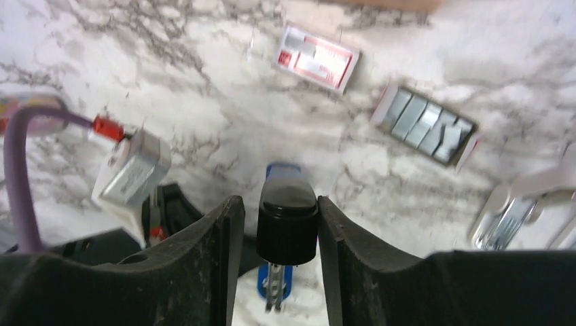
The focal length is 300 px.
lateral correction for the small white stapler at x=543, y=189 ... 19.1 centimetres right
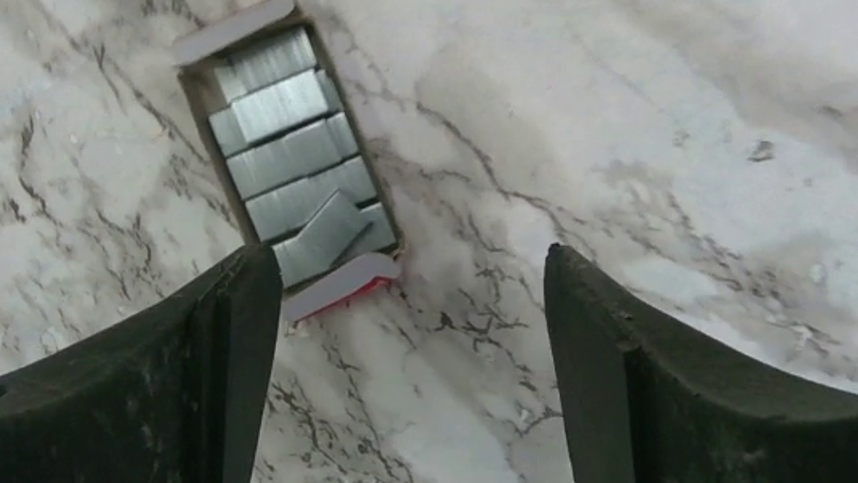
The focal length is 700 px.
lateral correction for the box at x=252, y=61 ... 4.3 centimetres left
